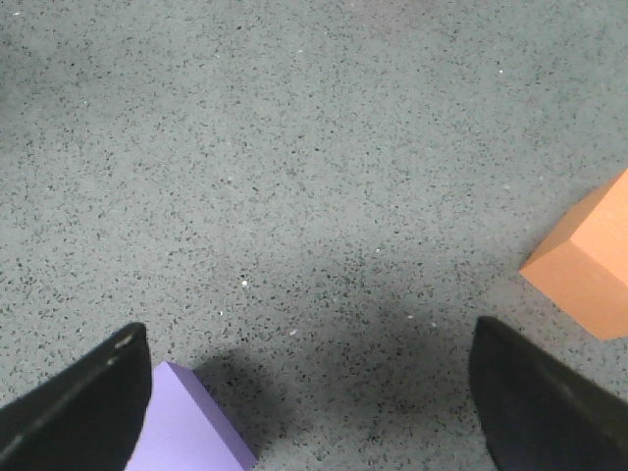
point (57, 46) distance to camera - 344 millimetres
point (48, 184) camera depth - 305 millimetres
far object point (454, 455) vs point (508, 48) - Point (508, 48)
